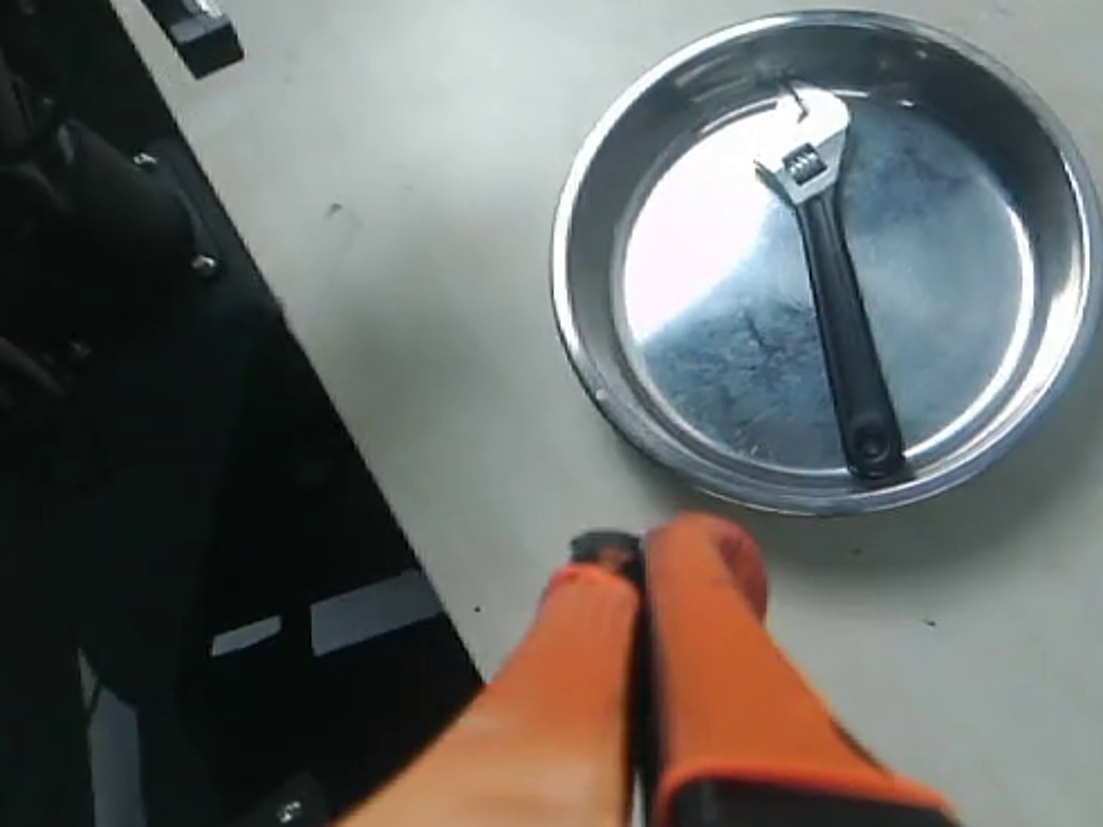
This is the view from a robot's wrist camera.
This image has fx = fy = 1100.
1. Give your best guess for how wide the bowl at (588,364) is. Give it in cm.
I'd say 23.8cm.
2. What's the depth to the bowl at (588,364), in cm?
About 48.3cm from the camera.
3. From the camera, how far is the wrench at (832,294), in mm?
The depth is 489mm.
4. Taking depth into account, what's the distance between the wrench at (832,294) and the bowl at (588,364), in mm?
That's roughly 112mm.
